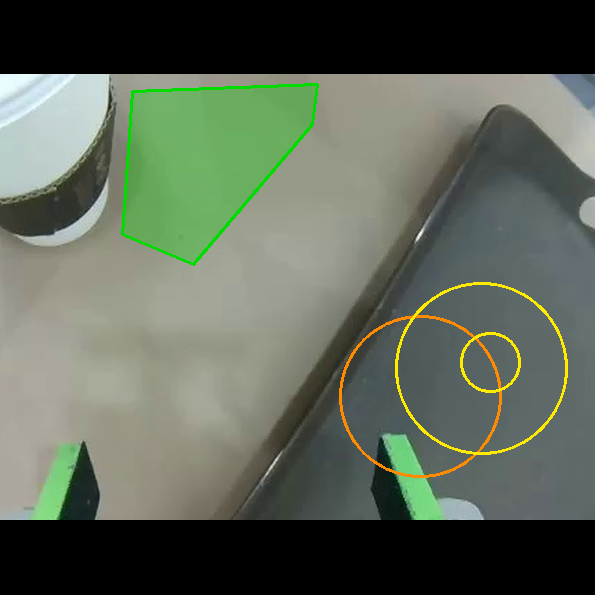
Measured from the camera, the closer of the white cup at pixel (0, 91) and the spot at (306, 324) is the white cup at pixel (0, 91).
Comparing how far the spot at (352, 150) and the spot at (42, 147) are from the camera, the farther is the spot at (352, 150).
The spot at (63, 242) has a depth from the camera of 23 cm.
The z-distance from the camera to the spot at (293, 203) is 27 cm.
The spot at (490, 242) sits 30 cm from the camera.
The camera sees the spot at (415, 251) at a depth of 26 cm.
